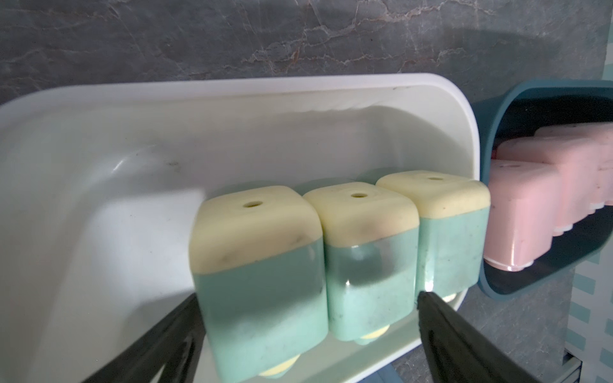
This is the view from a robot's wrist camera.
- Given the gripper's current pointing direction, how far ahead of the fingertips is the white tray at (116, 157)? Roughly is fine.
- 6 cm.
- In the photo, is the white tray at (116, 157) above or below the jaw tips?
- Above.
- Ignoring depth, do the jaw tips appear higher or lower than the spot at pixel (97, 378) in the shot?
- Higher.
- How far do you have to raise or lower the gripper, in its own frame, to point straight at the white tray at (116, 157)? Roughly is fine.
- 5 cm up.
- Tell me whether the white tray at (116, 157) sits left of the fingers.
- Yes.
